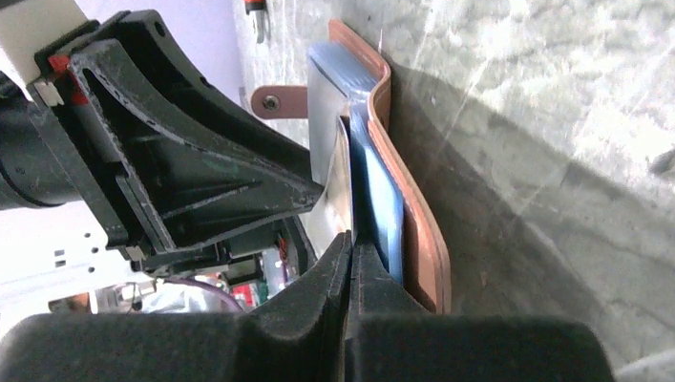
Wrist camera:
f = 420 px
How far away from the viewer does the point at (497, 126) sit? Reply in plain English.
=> From the lens, the point at (497, 126) is about 0.105 metres away.
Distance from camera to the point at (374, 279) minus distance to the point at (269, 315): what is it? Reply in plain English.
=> The point at (374, 279) is more remote from the camera than the point at (269, 315) by 0.022 metres.
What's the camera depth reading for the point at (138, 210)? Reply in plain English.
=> The depth of the point at (138, 210) is 0.197 metres.
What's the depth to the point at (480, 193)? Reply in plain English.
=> The point at (480, 193) is at a depth of 0.118 metres.
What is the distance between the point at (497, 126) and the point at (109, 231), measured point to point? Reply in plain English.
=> A string stretched from the point at (497, 126) to the point at (109, 231) would measure 0.181 metres.
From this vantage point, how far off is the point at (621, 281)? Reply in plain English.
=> Relative to the camera, the point at (621, 281) sits at a depth of 0.078 metres.
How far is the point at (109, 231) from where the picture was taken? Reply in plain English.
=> The point at (109, 231) appears at a camera distance of 0.202 metres.
